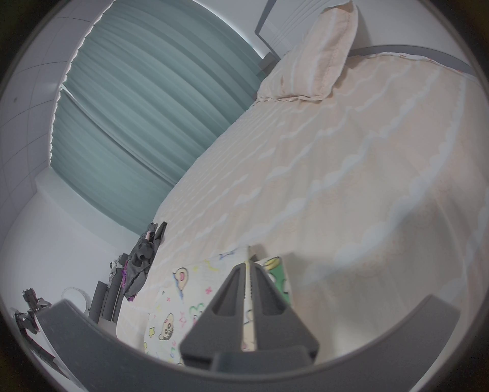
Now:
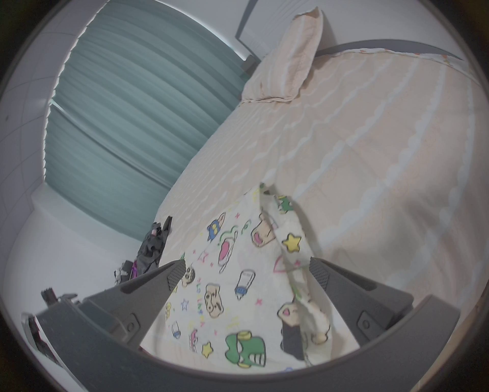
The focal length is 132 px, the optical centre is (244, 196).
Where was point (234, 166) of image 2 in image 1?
[241, 178]
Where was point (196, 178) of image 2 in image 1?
[197, 183]
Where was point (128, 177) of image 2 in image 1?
[132, 171]
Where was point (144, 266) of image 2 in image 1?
[133, 273]
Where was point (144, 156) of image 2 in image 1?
[150, 150]
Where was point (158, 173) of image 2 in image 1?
[163, 169]
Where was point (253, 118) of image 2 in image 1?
[269, 118]
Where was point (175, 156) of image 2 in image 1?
[181, 154]
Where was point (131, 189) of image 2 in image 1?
[134, 183]
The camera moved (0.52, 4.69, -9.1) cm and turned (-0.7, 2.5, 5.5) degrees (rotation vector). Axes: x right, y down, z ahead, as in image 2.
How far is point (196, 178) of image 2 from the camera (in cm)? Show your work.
Match in image 1: (197, 183)
Lens distortion: small
Corrected for the turn = (197, 183) rotated by (0.7, -2.5, -5.5) degrees = (189, 186)
Disparity in y = 186 - 178 = 8 px, too small to triangulate
Estimated depth ≈ 68.3 cm
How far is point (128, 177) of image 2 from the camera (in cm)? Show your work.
Match in image 1: (132, 171)
Lens distortion: too large to triangulate
Estimated depth ≈ 141.3 cm
